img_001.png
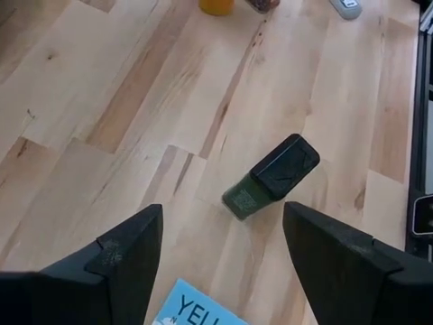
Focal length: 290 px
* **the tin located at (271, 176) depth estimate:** 22 cm.
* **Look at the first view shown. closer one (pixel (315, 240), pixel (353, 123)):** Pixel (315, 240).
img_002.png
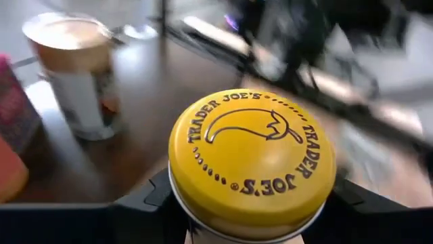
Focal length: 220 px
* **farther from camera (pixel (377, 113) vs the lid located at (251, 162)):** Pixel (377, 113).
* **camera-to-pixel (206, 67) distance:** 37 cm.
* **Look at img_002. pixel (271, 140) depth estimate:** 6 cm.
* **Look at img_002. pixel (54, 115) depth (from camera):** 25 cm.
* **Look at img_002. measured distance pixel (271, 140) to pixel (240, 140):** 1 cm.
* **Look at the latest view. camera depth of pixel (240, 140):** 6 cm.
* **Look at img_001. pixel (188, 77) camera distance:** 34 cm.
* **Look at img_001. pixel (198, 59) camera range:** 35 cm.
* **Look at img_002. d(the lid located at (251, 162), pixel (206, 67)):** 33 cm.
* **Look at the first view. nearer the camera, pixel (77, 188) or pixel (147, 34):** Pixel (77, 188).
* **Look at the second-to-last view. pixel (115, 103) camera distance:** 30 cm.
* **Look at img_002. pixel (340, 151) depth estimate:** 45 cm.
